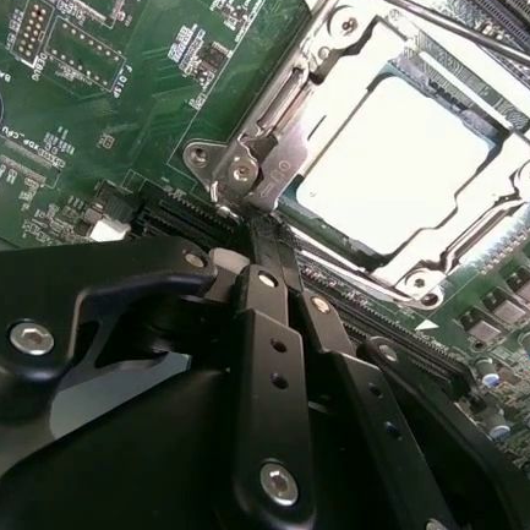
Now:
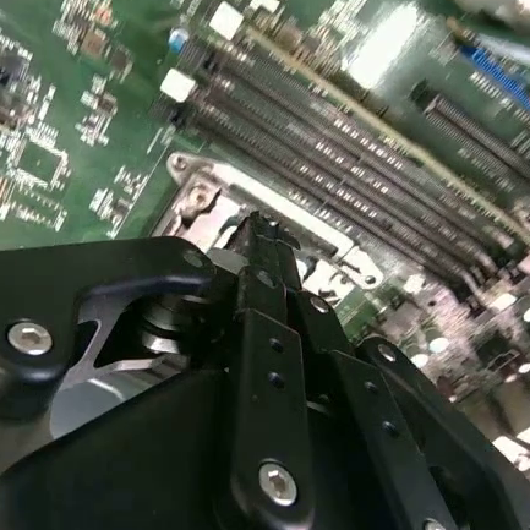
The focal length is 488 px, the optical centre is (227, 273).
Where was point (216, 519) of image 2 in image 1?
on the gripper
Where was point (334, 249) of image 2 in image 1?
[527, 123]
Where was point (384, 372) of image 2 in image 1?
on the gripper
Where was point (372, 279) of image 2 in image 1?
out of view
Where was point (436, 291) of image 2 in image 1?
out of view
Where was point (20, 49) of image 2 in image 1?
out of view
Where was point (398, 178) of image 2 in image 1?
out of view
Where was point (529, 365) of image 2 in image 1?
out of view
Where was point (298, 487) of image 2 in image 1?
on the gripper
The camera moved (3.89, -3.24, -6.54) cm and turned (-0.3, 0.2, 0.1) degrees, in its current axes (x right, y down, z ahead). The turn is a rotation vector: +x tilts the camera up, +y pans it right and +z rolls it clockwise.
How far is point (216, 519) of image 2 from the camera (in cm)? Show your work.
In image 1: it moves with the camera, so can't triangulate
Depth ~ 6.1 cm
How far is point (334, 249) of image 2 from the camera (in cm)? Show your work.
In image 1: (527, 123)
Lens distortion: small
With the camera's turn undone = (527, 123) rotated by (0.3, -0.2, -0.1) degrees = (525, 120)
Parallax in x = 525 - 334 = 191 px
Pixels from centre = 525 - 227 = 298 px
Depth = (focal length * move right - pixels from centre * move ahead) / parallax = (488 * 3.89 - 298 * (-6.54)) / 191 = (1898.32 - (-1948.92)) / 191 = 3847.24 / 191 = 20.1 cm
